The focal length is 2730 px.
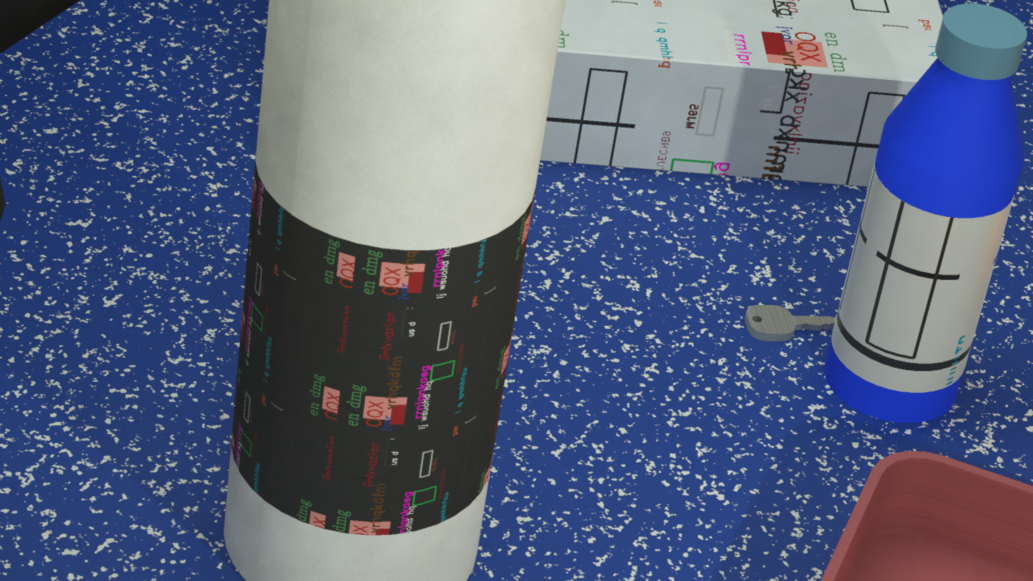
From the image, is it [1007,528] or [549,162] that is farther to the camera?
[549,162]

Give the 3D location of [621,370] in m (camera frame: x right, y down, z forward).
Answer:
(0.040, 0.031, 1.041)

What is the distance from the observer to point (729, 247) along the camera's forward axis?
1.116 m

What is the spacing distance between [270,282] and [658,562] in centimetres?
19.2

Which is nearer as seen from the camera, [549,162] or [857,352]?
[857,352]

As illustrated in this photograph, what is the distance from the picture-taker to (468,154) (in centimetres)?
80.5

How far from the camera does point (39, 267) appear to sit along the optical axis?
1046 mm

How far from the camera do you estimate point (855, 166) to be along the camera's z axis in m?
1.158

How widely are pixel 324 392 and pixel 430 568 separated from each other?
86 millimetres

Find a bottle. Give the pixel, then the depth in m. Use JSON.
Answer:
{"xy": [931, 224], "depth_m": 0.983}

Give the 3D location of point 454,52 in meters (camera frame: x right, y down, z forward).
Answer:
(-0.018, -0.068, 0.780)

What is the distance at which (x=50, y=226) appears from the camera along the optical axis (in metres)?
1.068

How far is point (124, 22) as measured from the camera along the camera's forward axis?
119.4 cm

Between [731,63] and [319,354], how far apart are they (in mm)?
334

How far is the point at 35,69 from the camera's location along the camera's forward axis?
3.792 feet

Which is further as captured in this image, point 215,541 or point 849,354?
point 849,354

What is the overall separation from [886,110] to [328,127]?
400mm

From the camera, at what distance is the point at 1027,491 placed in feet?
3.125
